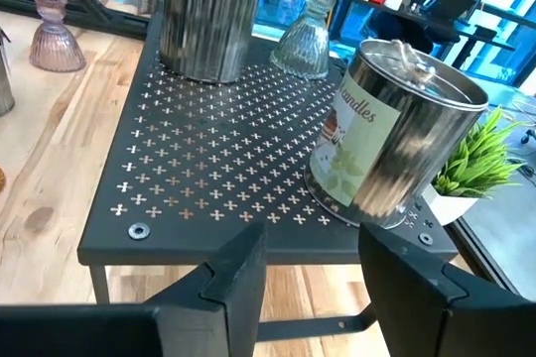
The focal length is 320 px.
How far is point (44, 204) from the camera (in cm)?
30.1
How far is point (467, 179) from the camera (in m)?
0.37
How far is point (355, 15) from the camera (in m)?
3.30
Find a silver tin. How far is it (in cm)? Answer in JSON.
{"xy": [406, 110], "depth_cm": 15.1}
